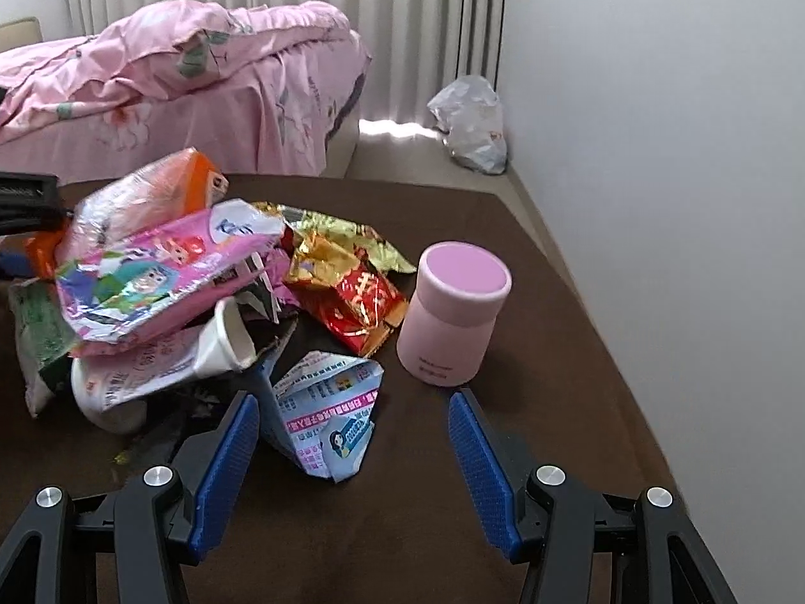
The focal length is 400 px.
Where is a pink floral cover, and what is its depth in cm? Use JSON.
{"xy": [251, 87], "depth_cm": 44.6}
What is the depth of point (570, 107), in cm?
100.3
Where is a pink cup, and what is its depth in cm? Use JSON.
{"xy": [464, 284], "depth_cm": 18.7}
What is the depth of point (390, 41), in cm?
178.8
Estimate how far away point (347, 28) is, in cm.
107.2
